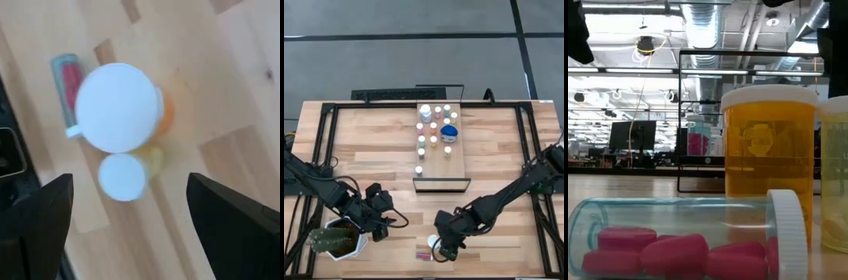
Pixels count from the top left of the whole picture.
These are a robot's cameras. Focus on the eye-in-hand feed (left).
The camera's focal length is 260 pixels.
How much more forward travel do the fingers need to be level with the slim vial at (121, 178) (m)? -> 0.023 m
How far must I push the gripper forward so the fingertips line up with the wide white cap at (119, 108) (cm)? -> 2.8 cm
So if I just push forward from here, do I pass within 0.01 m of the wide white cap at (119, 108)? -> nope
